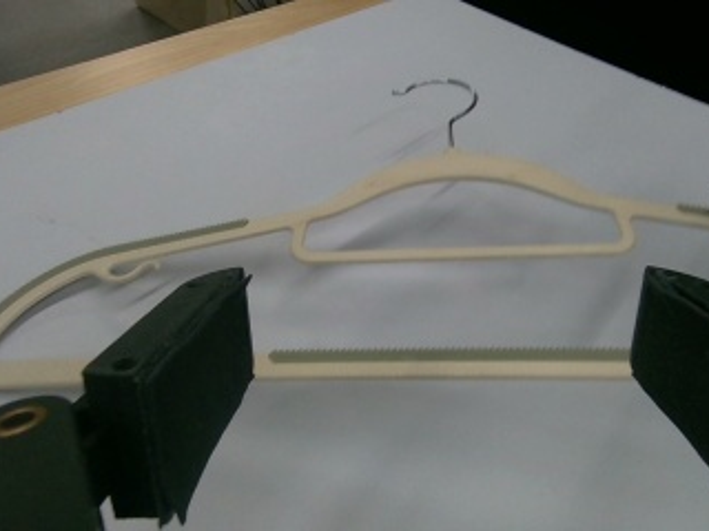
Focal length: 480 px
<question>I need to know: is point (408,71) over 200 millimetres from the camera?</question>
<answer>yes</answer>
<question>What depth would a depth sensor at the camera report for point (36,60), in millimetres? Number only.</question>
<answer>1529</answer>
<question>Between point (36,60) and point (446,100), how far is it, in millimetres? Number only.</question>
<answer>1630</answer>
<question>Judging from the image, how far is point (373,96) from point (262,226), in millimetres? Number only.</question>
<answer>159</answer>
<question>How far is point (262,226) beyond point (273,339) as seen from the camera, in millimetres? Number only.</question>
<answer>48</answer>
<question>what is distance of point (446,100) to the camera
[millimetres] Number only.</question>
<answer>368</answer>
